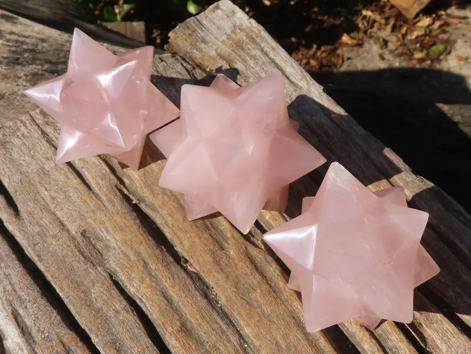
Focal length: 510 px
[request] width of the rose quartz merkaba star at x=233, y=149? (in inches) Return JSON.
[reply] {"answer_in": 2.2}
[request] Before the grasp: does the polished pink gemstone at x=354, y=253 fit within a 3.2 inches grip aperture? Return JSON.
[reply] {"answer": true}
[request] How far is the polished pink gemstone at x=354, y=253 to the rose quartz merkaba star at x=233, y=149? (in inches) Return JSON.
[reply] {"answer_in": 2.1}
